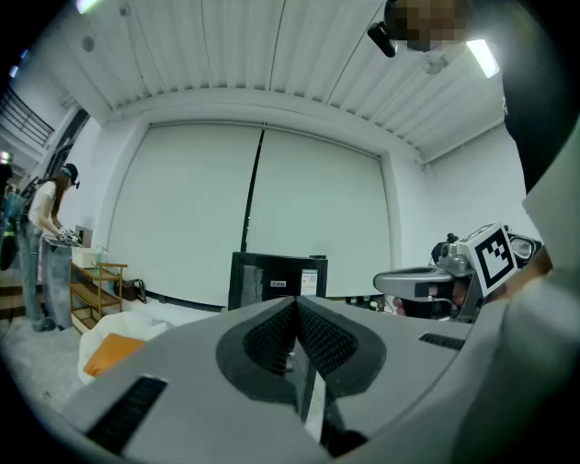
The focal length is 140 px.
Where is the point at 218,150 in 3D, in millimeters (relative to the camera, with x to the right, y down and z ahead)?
(-817, -927, 1340)

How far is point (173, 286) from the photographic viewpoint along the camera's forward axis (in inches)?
42.16

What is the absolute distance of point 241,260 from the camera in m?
0.491

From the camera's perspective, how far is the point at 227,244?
1.248m

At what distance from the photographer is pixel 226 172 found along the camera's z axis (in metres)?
1.333

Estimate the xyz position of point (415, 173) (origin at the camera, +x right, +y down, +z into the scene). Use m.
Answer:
(2.011, -0.945, 1.673)

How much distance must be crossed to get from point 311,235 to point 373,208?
93.7 cm

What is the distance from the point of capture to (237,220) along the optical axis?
1297 millimetres

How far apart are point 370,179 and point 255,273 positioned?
192.6 centimetres

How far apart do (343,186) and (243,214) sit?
47.24 inches

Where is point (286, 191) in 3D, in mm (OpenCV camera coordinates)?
(-40, -435, 1453)

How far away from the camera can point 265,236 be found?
1354mm

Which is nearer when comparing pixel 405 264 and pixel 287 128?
pixel 405 264

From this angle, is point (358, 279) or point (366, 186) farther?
point (366, 186)

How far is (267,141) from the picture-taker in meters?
1.503

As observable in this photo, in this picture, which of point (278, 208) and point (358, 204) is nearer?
point (278, 208)

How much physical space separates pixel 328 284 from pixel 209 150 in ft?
6.506

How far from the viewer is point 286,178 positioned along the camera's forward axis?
4.838 feet

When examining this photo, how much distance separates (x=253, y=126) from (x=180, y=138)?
93.0cm

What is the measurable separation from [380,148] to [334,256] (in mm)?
1736

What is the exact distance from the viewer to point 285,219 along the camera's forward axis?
1.408 metres
